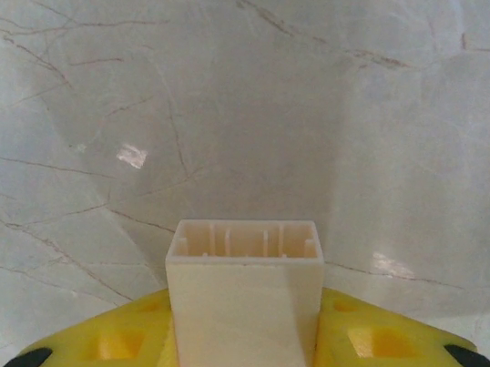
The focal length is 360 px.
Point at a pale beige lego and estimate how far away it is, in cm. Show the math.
Position in the image: (244, 278)
Endpoints: (171, 303), (319, 305)
Size in the image = sqrt((319 - 171)^2 + (305 - 303)^2) = 148 px
Real size: about 3.1 cm
Depth = focal length * real size / size in the image = 360 * 3.1 / 148 = 7.5 cm
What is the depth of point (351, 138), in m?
0.07
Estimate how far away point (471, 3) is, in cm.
6.3
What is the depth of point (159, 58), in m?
0.07
